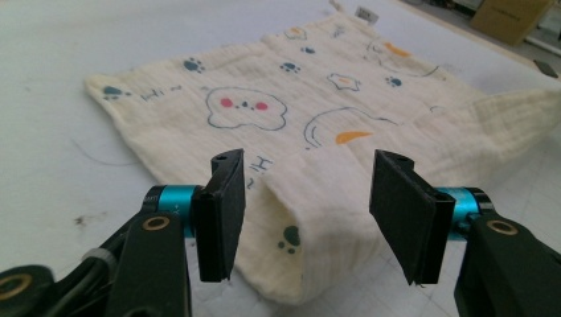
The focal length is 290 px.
**Give me the range from the camera to the surface at (x=122, y=245). In centimetres, please.**
6.9 cm

**Give me the range from the camera to the surface at (x=371, y=77). In centimetres, please.**
27.2 cm

**Give me the range from the camera to the surface at (x=209, y=28). In centimetres, please.**
27.9 cm

